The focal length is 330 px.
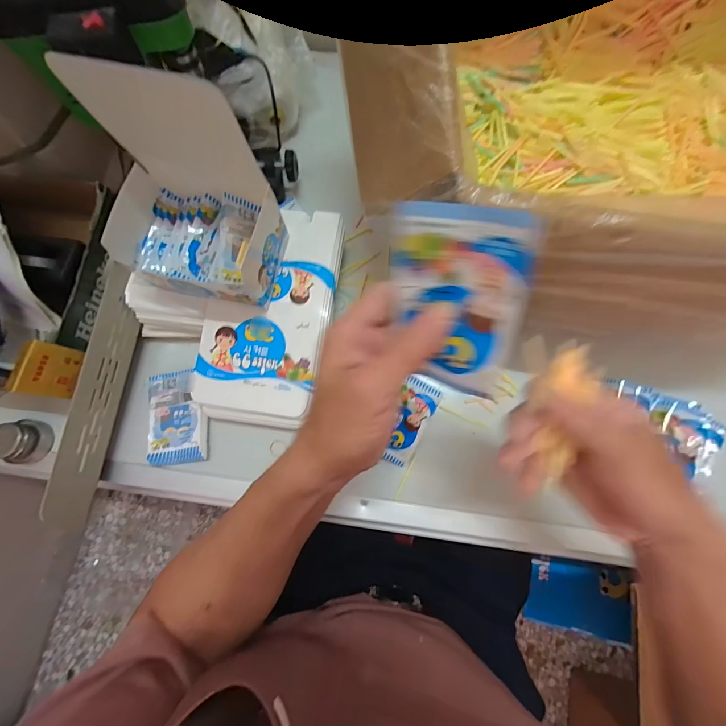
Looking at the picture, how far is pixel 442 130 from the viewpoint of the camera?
225 millimetres

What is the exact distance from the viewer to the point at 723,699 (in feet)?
0.670

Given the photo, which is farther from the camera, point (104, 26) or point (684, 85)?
point (684, 85)

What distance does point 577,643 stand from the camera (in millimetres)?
918

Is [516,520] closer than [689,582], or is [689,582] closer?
[689,582]

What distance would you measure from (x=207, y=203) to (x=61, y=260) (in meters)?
0.195

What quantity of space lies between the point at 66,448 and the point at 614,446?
18.91 inches

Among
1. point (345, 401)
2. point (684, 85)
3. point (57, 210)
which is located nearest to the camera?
point (345, 401)

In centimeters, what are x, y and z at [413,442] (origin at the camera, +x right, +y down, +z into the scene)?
(6.1, 9.6, 40.0)

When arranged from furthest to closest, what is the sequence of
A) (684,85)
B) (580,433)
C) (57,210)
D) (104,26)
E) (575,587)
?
1. (575,587)
2. (57,210)
3. (684,85)
4. (104,26)
5. (580,433)

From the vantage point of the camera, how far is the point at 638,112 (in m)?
0.343

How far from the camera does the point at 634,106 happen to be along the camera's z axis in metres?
0.346

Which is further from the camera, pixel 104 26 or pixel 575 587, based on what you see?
pixel 575 587

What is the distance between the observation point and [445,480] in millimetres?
416

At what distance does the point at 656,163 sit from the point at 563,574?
0.650m

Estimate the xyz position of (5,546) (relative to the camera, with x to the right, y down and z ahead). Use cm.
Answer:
(-40.6, 20.9, 37.8)

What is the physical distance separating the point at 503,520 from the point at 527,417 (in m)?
0.232

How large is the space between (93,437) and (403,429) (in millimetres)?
347

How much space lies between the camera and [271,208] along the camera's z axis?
34.2 centimetres

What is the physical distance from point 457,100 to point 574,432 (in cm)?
23.7

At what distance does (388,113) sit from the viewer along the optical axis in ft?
0.874

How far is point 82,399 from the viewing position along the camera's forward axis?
0.351 metres

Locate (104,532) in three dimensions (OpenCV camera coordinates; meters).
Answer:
(-0.737, 0.484, 0.949)
